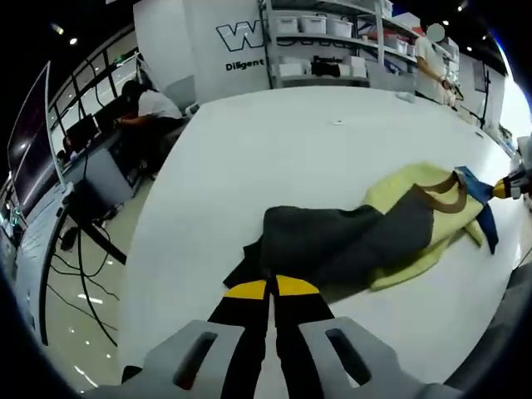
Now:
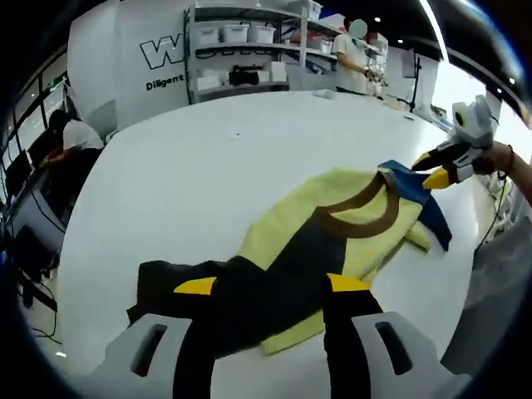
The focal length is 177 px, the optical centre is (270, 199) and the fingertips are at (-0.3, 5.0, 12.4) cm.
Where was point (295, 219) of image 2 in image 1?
[399, 188]
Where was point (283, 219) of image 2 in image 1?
[392, 186]
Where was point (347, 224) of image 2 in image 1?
[434, 200]
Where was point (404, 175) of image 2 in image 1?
[472, 180]
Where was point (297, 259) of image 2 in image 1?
[403, 214]
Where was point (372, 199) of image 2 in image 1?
[448, 191]
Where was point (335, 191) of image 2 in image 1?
[425, 177]
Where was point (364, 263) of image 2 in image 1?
[443, 231]
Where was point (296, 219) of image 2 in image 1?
[400, 189]
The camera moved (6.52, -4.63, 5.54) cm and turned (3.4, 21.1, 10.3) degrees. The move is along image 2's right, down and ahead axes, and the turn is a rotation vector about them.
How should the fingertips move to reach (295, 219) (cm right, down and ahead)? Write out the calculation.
Match in image 1: (399, 188)
Lens distortion: too large to triangulate
Estimated depth: about 19.4 cm
Right of the camera = (x - centre x) * depth / focal length = (295 - 270) * 19.4 / 177 = 2.7 cm
Down from the camera = (y - centre y) * depth / focal length = (219 - 199) * 19.4 / 177 = 2.2 cm
From the fingertips = (right, down, depth) - fingertips = (2.7, 2.2, 19.4) - (-0.3, 5.0, 12.4) = (3.0, -2.8, 7.0) cm
Between the fingers? no
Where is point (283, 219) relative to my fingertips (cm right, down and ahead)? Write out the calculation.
Match in image 1: (392, 186)
Lens distortion: too large to triangulate
Estimated depth: about 19.3 cm
Right of the camera = (x - centre x) * depth / focal length = (283 - 270) * 19.3 / 177 = 1.4 cm
Down from the camera = (y - centre y) * depth / focal length = (219 - 199) * 19.3 / 177 = 2.2 cm
From the fingertips = (right, down, depth) - fingertips = (1.4, 2.2, 19.3) - (-0.3, 5.0, 12.4) = (1.7, -2.8, 6.9) cm
Between the fingers? no
